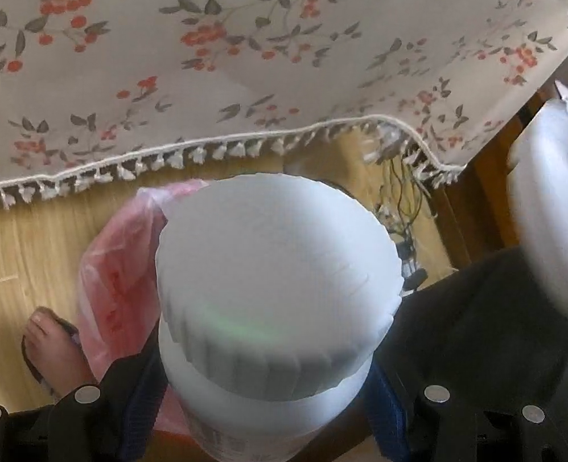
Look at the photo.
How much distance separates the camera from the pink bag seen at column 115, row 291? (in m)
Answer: 0.405 metres
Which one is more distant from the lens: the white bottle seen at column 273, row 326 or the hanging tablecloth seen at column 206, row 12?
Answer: the hanging tablecloth
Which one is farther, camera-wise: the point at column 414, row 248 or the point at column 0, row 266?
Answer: the point at column 414, row 248
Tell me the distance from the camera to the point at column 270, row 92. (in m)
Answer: 0.291 metres
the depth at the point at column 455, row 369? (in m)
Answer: 0.274 metres
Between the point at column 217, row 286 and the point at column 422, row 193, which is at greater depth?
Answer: the point at column 422, row 193
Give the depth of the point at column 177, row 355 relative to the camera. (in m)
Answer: 0.076 metres
